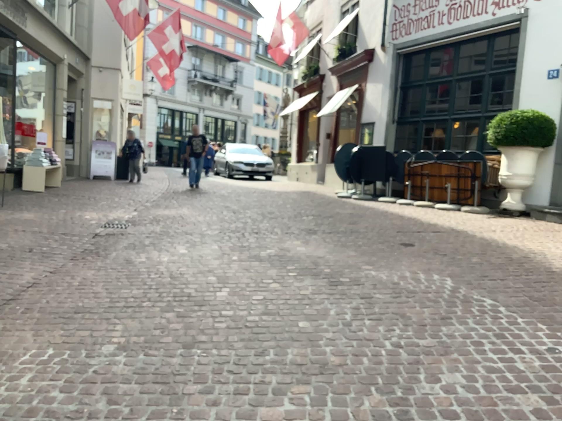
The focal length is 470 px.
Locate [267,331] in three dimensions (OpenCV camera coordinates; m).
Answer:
(-0.06, 0.79, 3.10)

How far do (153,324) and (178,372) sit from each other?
28.4 inches

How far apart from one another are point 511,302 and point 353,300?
47.3 inches

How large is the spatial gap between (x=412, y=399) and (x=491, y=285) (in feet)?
6.94

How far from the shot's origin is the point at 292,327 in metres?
3.17

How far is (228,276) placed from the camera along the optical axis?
4262 mm

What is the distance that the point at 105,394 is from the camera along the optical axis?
7.74 ft

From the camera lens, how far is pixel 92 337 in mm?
3010

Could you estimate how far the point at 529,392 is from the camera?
93.6 inches

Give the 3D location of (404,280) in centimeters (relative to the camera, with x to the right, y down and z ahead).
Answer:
(112, 62, 417)

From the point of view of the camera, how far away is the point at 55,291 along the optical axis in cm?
387

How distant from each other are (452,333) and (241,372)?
4.65 ft

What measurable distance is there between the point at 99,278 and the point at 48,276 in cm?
49

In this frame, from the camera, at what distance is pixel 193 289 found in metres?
3.91

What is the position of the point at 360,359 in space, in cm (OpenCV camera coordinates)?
(48, 86, 272)

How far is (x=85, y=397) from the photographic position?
7.68ft

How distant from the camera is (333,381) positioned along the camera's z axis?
2479mm
